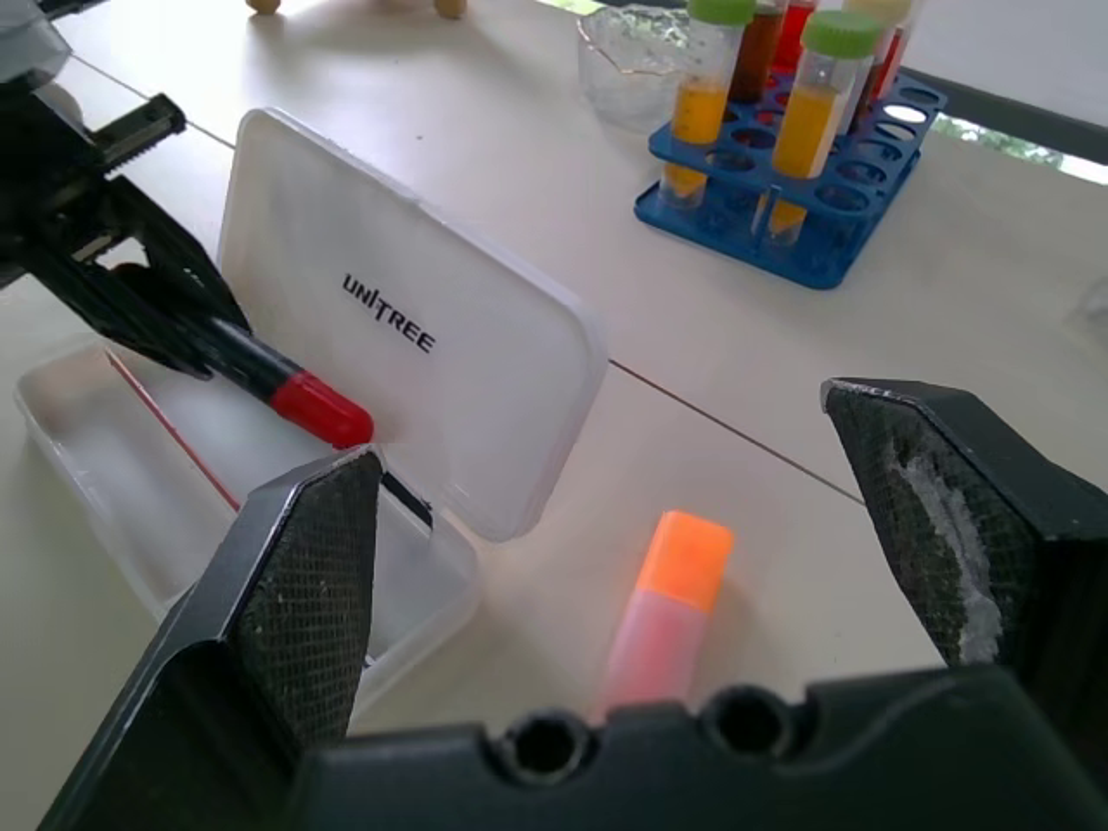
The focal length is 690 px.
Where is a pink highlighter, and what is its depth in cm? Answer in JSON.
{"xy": [651, 662], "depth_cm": 22.0}
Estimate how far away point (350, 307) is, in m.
0.242
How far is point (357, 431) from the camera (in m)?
0.242
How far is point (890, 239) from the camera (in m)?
0.451
